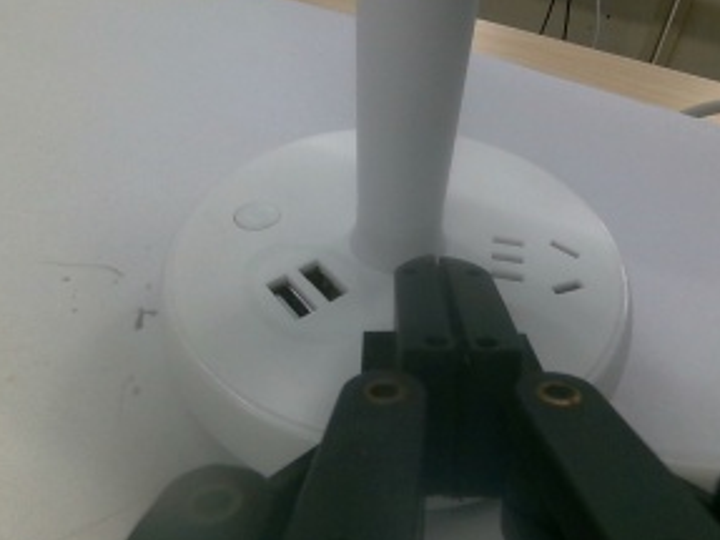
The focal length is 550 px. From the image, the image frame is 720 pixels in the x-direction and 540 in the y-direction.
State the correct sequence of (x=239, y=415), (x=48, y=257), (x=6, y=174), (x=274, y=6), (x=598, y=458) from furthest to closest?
1. (x=274, y=6)
2. (x=6, y=174)
3. (x=48, y=257)
4. (x=239, y=415)
5. (x=598, y=458)

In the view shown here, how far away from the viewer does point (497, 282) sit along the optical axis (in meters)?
0.13

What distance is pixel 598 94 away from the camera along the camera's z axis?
0.26 metres

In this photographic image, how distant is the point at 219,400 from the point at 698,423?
0.12 metres

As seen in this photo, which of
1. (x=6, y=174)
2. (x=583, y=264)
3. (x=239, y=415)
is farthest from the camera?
(x=6, y=174)

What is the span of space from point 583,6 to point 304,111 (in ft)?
4.09

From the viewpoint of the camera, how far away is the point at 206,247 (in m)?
0.14

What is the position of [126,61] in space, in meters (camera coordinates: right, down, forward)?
(-0.116, -0.104, 0.279)

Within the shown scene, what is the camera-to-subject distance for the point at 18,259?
0.572 feet

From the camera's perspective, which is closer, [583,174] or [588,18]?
[583,174]

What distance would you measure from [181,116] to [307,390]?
0.574 feet

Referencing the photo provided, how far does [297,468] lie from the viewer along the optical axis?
0.07m

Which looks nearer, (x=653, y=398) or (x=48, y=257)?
(x=653, y=398)

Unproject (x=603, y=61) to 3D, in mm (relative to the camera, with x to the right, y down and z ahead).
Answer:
(153, -131, 335)

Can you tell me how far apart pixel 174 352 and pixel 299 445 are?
3.7 cm

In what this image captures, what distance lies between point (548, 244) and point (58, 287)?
141 millimetres

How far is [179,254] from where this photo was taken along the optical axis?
0.13 m

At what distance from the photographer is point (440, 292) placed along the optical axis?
94mm

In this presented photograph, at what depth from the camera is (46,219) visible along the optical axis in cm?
18.9

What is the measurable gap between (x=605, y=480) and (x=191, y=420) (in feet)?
0.34

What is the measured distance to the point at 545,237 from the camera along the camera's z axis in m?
0.14

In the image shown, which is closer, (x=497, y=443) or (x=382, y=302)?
(x=497, y=443)

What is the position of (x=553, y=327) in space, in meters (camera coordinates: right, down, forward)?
(0.042, 0.013, 0.117)
